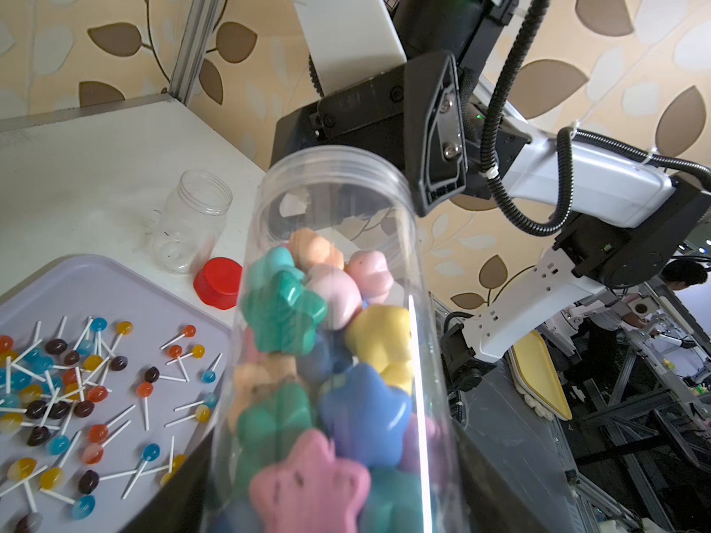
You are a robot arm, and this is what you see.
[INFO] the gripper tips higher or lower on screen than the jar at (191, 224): lower
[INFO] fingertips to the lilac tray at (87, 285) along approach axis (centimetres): 23.3
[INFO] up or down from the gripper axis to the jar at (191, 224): down
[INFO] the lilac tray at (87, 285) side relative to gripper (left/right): left
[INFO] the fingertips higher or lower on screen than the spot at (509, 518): higher
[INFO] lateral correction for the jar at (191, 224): left
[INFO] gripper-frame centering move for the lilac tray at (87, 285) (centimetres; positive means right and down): (-28.9, 8.5)
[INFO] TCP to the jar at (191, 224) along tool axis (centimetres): 28.6
